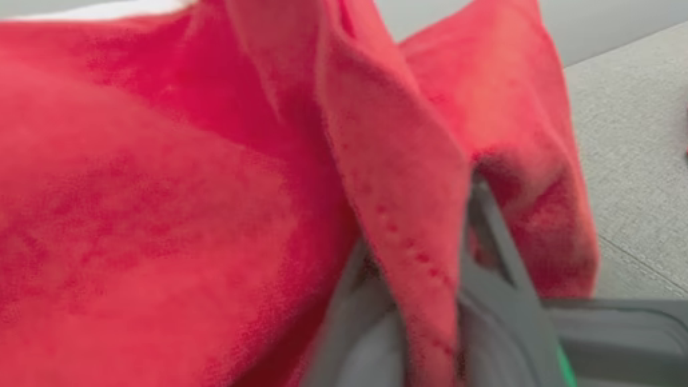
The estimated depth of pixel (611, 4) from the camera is 1.114 m.
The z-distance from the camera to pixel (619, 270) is 0.420 m.
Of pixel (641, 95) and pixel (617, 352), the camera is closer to pixel (617, 352).
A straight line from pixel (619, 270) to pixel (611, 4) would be 0.854 m long.
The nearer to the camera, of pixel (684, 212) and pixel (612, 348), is pixel (612, 348).
